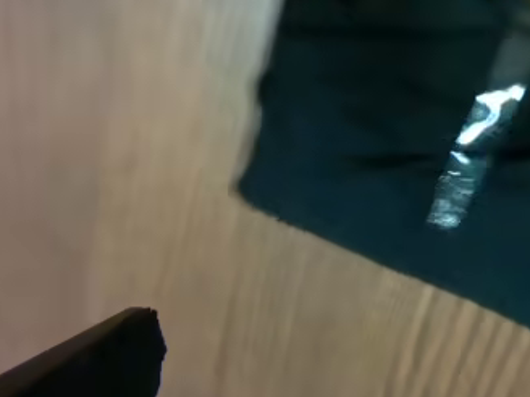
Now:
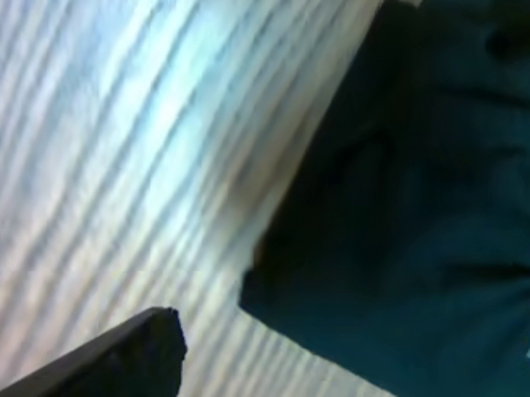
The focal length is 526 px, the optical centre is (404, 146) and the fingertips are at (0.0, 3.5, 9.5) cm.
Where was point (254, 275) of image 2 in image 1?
[239, 169]
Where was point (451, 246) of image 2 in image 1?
[347, 145]
